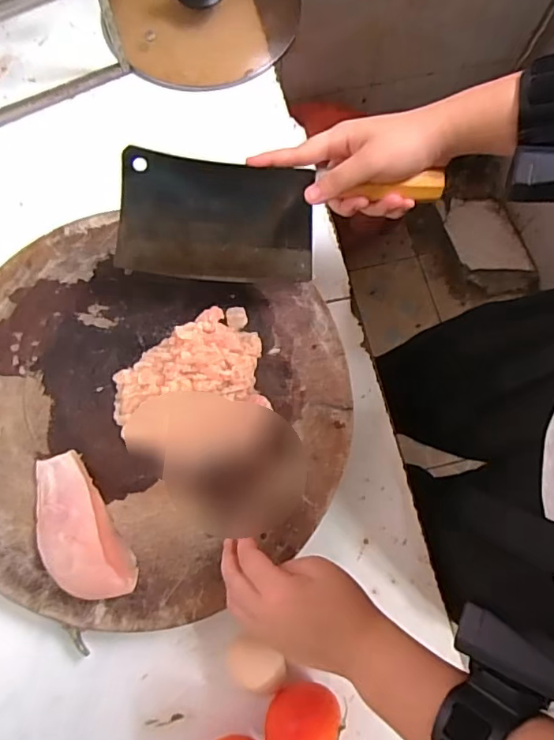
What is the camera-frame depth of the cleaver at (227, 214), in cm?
45.5
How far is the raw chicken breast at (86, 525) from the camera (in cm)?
44.5
